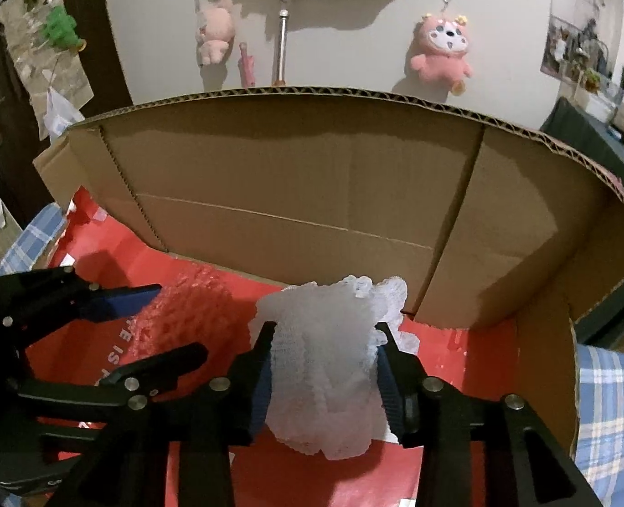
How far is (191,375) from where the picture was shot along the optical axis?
0.531 ft

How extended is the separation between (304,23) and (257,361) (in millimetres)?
986

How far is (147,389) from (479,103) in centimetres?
102.6

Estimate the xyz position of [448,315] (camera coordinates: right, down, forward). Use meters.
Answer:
(0.086, 0.039, 0.160)

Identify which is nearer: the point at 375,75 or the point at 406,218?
the point at 406,218

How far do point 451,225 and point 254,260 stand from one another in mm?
129

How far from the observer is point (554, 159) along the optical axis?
0.069 meters

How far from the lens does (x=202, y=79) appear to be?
0.954m

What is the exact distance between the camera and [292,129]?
106 millimetres

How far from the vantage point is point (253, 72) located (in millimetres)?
877

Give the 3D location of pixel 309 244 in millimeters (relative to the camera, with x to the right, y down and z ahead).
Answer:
(-1, -5, 158)

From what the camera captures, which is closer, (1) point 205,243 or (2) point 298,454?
(2) point 298,454

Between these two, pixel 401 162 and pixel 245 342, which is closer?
pixel 401 162

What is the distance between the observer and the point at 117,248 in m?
0.210

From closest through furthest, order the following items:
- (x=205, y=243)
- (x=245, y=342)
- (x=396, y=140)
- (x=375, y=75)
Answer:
1. (x=396, y=140)
2. (x=245, y=342)
3. (x=205, y=243)
4. (x=375, y=75)

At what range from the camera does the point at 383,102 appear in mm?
85

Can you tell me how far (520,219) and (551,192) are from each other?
0.020 meters

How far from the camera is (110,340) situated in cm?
18.0

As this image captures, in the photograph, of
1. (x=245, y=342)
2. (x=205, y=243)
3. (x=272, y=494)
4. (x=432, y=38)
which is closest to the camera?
(x=272, y=494)

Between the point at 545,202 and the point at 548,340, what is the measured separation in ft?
0.236

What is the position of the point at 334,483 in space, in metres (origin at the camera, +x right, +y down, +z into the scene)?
(0.011, 0.129, 0.119)

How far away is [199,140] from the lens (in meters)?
0.124

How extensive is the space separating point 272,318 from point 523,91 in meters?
1.002
